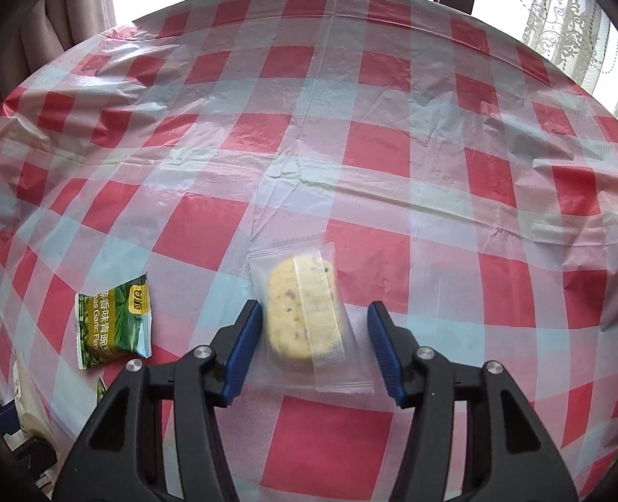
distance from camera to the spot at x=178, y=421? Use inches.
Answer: 1.8 inches, roughly.
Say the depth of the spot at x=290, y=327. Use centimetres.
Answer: 10.5 centimetres.
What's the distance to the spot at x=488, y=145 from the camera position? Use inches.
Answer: The depth is 7.1 inches.
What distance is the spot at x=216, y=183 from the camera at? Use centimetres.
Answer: Its depth is about 17.4 centimetres.
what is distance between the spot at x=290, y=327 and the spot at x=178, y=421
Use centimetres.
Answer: It's about 6.6 centimetres.
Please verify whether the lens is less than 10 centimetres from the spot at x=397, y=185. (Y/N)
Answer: N
